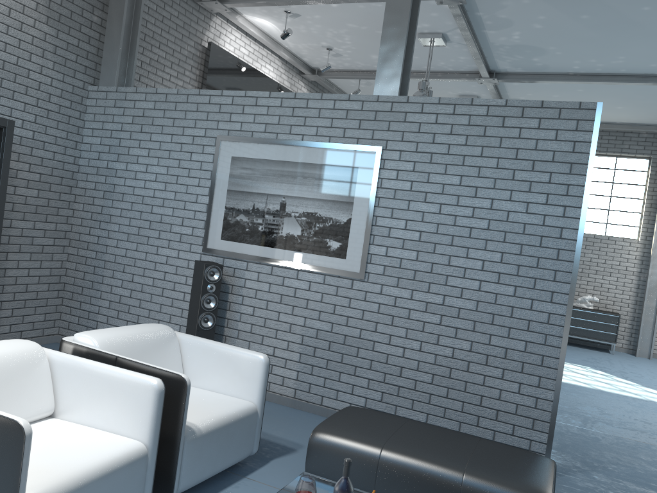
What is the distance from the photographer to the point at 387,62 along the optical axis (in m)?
4.32

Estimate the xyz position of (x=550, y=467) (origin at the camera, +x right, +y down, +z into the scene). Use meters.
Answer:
(1.19, 1.18, 3.05)

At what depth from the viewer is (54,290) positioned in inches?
214

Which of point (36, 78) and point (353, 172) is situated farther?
point (36, 78)

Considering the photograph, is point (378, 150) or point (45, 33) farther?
point (45, 33)

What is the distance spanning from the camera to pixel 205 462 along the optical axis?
9.50 ft

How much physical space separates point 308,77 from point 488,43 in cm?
324

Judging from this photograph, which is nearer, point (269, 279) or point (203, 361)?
point (203, 361)

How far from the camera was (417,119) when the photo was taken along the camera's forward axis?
4.19 metres

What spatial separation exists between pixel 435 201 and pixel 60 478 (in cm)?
292

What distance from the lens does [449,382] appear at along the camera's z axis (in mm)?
4045

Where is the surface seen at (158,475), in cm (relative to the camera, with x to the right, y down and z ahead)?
(-82, 110, 273)

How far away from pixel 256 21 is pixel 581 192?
17.0 ft

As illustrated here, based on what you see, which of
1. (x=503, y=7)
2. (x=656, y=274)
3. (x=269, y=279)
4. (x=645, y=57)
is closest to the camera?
(x=269, y=279)

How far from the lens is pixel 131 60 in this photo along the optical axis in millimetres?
5585

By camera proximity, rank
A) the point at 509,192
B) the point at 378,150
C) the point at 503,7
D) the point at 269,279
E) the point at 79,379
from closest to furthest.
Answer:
1. the point at 79,379
2. the point at 509,192
3. the point at 378,150
4. the point at 269,279
5. the point at 503,7

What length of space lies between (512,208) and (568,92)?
18.7ft

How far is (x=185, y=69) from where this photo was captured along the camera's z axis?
6.73m

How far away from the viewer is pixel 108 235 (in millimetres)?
5325

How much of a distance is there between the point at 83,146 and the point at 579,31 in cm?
541

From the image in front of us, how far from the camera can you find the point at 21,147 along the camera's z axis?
4.92 metres

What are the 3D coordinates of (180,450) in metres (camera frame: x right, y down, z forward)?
(-0.70, 0.97, 2.70)

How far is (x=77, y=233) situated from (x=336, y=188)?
8.90ft
